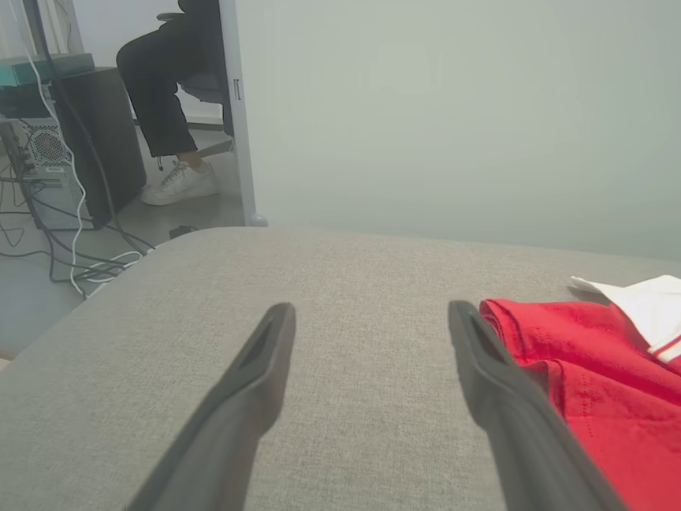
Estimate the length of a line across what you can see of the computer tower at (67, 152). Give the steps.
Actual size ≈ 44.7 cm
Endpoints: (12, 165), (136, 138)
Size in the image = √((136 - 12)² + (165 - 138)²) = 127 px
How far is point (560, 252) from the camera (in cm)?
46.5
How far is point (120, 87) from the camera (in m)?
1.366
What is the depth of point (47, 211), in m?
1.231
